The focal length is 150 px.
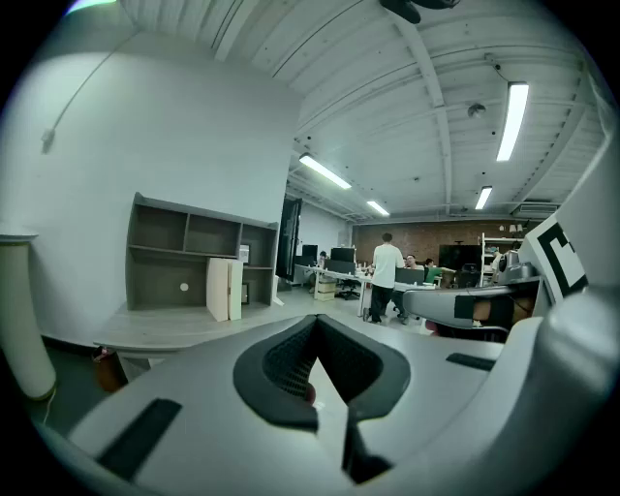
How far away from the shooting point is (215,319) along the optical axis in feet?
2.131

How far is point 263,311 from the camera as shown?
0.868 m

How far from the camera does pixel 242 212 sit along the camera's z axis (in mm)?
938

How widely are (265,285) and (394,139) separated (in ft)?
8.192

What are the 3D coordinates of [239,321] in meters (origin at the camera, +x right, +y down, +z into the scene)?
(-0.397, 0.405, 0.689)

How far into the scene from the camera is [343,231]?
5.644 m

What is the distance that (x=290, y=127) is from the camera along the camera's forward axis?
1.151m

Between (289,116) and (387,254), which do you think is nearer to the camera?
(289,116)

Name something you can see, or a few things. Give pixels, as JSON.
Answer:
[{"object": "desk", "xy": [166, 330]}]

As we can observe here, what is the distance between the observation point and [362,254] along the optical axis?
539.0cm

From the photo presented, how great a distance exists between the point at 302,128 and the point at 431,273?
4.040 meters

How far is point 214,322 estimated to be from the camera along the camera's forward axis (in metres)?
0.619

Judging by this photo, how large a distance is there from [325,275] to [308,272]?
1146 millimetres

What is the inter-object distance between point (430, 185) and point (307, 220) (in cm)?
339.6

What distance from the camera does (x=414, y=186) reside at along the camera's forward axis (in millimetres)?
2871

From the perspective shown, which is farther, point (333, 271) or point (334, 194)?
point (334, 194)

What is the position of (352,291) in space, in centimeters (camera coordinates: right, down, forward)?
(107.0, 125.5, 389.4)

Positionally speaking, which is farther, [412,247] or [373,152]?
[412,247]
